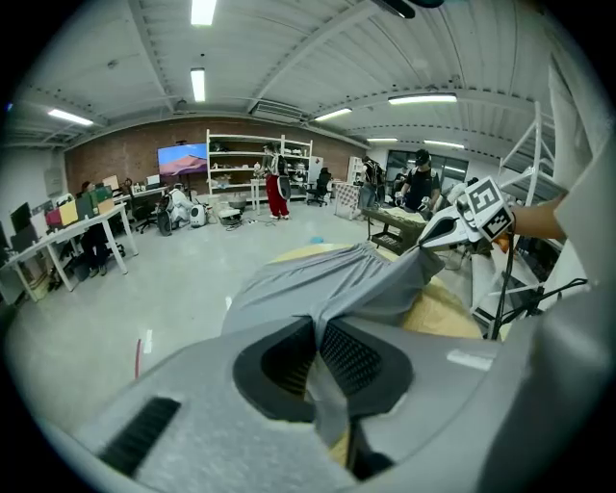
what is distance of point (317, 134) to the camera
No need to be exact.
The camera is 467 cm from point (317, 134).
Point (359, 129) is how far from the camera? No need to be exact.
The camera is 461 cm from point (359, 129).
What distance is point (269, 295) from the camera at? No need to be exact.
Point (269, 295) sits about 30 cm away.
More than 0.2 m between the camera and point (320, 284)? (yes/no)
Yes
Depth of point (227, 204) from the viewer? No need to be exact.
325 cm.
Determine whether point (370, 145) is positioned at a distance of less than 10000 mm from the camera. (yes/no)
Yes
